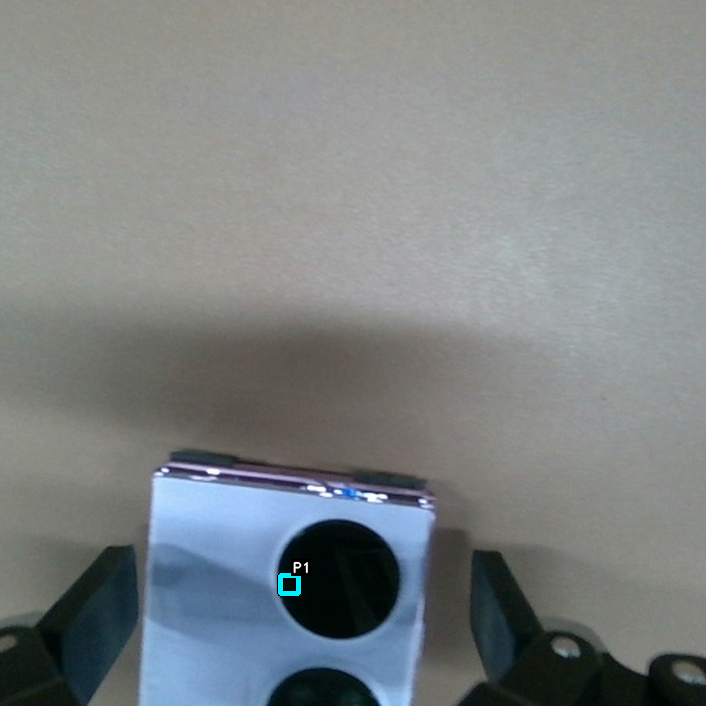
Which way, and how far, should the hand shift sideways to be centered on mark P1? 4 mm to the left
